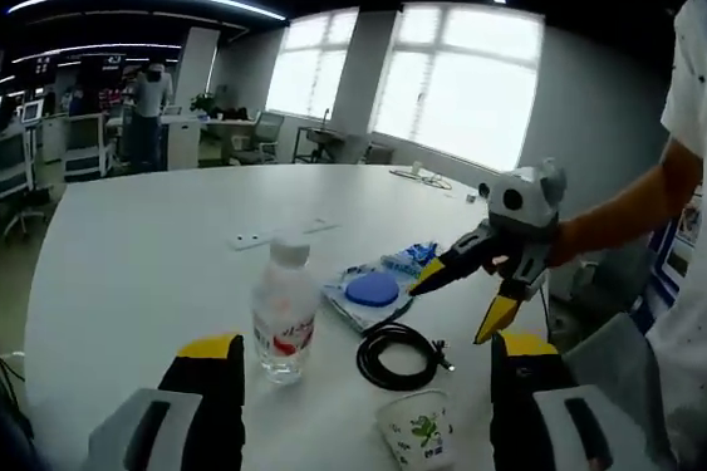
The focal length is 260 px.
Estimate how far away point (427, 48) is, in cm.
249.3
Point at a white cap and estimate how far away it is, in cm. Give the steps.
Pixel: (289, 249)
Endpoints: (270, 251), (309, 251)
Size in pixels = 309 - 270 = 39 px
Real size ≈ 3.1 cm
Distance from the camera = focal length × real size / size in pixels = 260 × 3.1 / 39 = 20.7 cm
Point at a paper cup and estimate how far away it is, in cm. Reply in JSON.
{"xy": [415, 423], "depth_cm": 18.1}
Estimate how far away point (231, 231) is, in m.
0.527
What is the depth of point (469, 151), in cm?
247.1
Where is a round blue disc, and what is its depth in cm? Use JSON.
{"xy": [376, 289], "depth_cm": 45.2}
